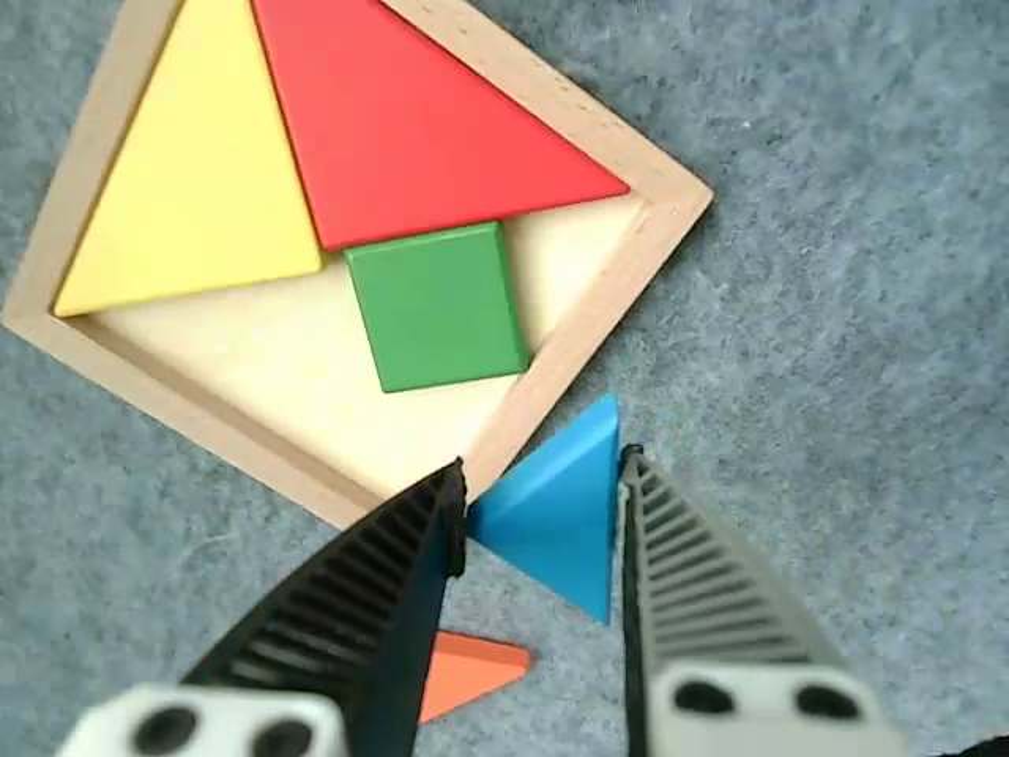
Test: the green square located at (435, 300) width greater than 7.7 centimetres?
=> Nope
